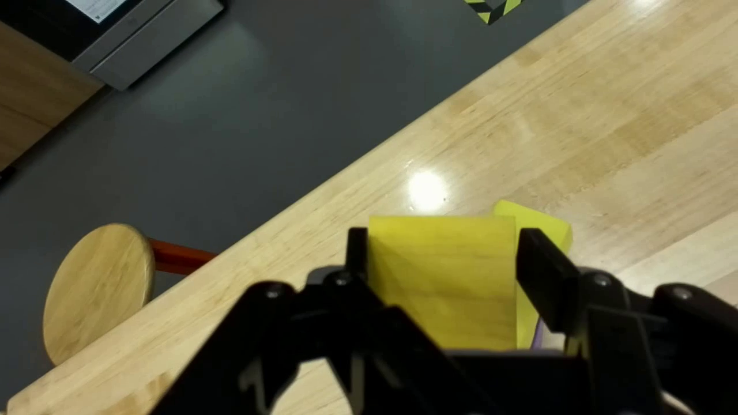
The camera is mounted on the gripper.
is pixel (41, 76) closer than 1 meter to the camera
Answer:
no
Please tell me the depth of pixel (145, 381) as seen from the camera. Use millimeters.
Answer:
394
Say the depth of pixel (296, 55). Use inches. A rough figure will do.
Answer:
80
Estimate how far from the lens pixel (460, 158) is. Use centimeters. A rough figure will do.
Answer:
33
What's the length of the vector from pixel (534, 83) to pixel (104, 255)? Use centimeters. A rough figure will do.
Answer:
103
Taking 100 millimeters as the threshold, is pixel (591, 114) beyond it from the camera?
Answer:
yes
